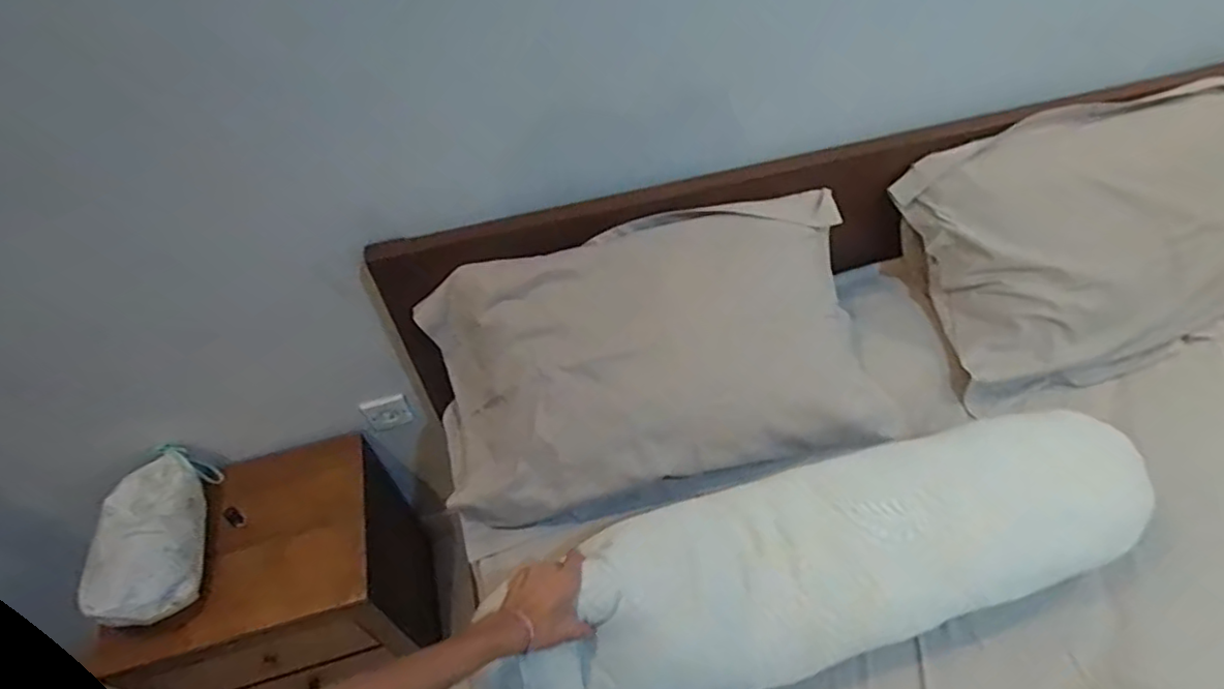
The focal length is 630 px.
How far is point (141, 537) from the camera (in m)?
0.974
